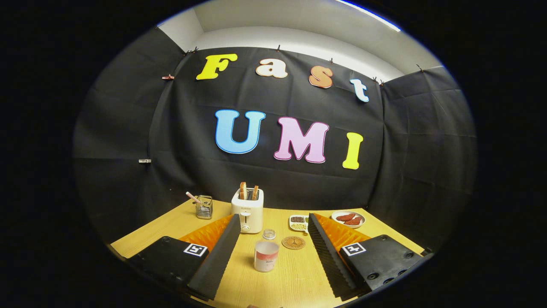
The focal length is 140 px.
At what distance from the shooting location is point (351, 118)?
921mm

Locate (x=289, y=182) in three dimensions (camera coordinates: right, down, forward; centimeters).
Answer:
(7.5, 16.7, 86.9)

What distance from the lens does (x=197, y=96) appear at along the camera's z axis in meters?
0.748

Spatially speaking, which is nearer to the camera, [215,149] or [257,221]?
[257,221]

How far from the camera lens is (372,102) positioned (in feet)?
3.136

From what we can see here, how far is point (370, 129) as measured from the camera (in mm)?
953

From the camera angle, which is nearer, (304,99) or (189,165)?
(189,165)

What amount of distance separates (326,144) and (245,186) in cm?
61.2

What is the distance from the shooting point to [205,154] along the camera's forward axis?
784 mm

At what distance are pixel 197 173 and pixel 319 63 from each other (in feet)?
4.429

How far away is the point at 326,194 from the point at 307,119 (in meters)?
0.606

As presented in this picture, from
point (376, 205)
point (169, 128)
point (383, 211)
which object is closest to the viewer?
point (169, 128)

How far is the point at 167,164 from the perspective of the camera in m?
0.741

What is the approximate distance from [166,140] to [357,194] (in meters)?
1.503

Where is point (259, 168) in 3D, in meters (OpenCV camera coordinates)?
(-0.106, 0.060, 0.841)

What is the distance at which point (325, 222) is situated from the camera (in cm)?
11.6

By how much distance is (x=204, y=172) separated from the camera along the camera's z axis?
2.586ft

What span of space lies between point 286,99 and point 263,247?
0.908 meters

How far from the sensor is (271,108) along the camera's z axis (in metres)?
0.834

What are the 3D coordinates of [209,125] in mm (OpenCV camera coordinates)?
(-425, -245, 779)

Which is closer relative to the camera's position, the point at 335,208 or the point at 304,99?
the point at 304,99

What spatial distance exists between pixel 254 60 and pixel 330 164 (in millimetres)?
1055

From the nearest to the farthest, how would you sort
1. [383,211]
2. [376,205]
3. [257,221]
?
[257,221] → [383,211] → [376,205]
